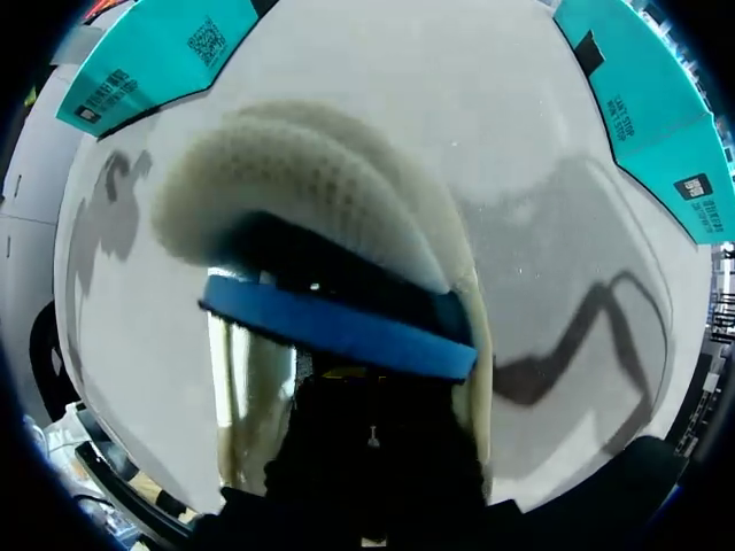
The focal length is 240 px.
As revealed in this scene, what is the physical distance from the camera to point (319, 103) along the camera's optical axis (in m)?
0.144

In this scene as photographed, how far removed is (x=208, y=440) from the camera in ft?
0.468

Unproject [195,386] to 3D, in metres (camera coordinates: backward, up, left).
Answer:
(-0.144, -0.101, 0.147)

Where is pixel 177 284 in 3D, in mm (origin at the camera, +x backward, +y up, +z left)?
(-146, -15, 154)

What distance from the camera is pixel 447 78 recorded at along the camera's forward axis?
139 mm

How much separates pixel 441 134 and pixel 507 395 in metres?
0.181

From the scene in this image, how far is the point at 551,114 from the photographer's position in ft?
0.438

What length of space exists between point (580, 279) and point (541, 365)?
0.225ft

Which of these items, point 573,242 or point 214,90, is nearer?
point 573,242

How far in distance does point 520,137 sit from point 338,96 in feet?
0.442

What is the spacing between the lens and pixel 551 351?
0.428 feet

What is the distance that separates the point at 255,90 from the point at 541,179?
0.767 feet

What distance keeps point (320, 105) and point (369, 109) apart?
0.116 ft

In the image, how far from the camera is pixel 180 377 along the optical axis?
14.5 centimetres

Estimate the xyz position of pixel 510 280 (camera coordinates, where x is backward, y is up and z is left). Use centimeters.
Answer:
(-13.4, -1.0, -8.5)

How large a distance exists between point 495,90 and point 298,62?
0.164m

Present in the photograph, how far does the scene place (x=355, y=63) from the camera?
0.472 ft

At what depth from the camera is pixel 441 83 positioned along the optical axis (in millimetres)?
140

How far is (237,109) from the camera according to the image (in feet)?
0.486
